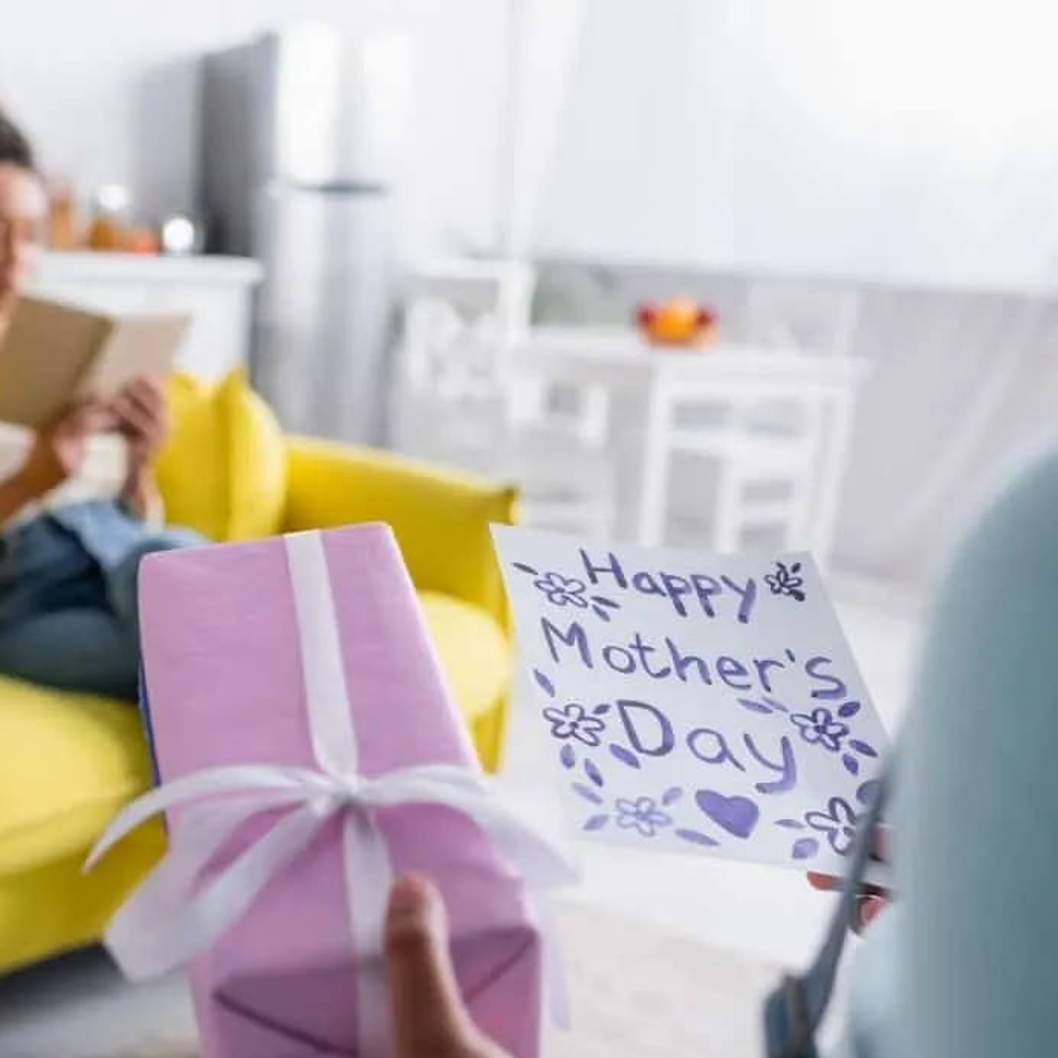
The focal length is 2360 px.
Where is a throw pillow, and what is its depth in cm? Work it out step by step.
Pixel: (222, 460)
Opposite edges: (207, 384), (239, 538)
Size in the image = sqrt((239 - 207)**2 + (538 - 384)**2) = 157 px
Physical size ~ 24.6 cm
Depth = focal length * physical size / size in the image = 2360 * 24.6 / 157 = 369.8 cm
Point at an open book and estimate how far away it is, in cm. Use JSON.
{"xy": [74, 358], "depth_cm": 319.3}
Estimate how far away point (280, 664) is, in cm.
201.9
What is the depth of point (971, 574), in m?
1.533
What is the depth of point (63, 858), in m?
3.004
